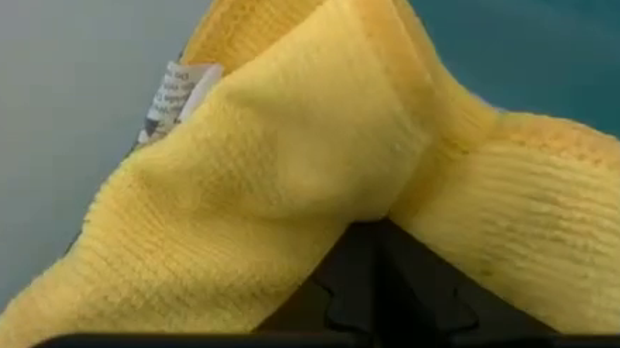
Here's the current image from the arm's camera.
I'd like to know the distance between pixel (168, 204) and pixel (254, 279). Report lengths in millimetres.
about 21 millimetres
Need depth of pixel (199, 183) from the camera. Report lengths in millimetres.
about 84 millimetres
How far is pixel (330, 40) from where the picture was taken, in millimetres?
about 81 millimetres
